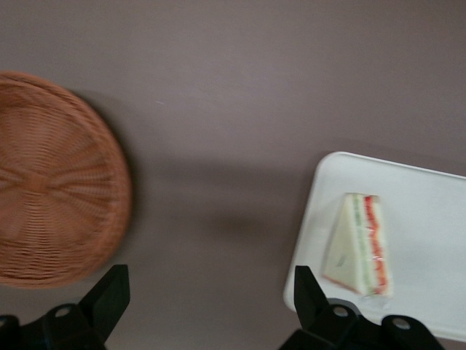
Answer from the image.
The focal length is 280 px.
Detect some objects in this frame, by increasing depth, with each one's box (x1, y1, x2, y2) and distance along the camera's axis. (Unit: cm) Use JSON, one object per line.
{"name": "wrapped sandwich", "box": [323, 193, 393, 297], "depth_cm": 35.9}
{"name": "brown wicker basket", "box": [0, 71, 131, 288], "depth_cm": 41.4}
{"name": "white tray", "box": [284, 152, 466, 341], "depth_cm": 42.9}

